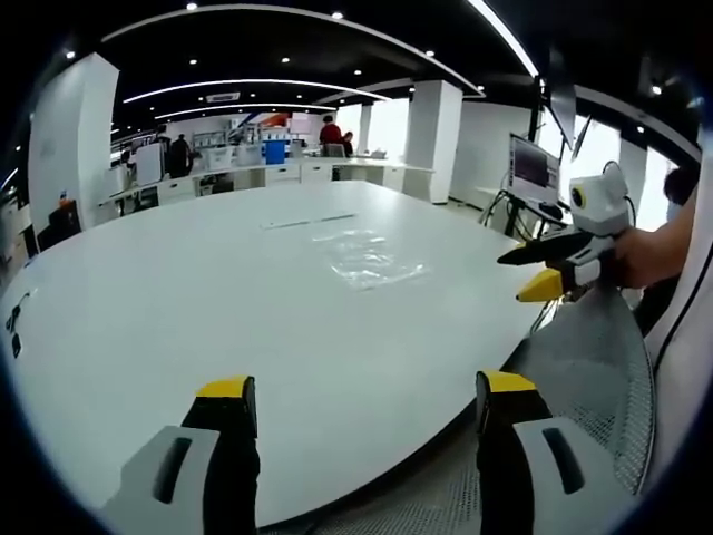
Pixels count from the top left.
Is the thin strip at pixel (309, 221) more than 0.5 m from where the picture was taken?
Yes.

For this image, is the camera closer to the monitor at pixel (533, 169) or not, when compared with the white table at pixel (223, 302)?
No.

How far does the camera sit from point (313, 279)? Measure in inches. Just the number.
15.3

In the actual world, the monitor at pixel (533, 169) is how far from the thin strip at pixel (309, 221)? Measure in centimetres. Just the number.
88.6

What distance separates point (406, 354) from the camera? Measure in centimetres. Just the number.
26.2

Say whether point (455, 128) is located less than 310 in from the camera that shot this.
Yes.

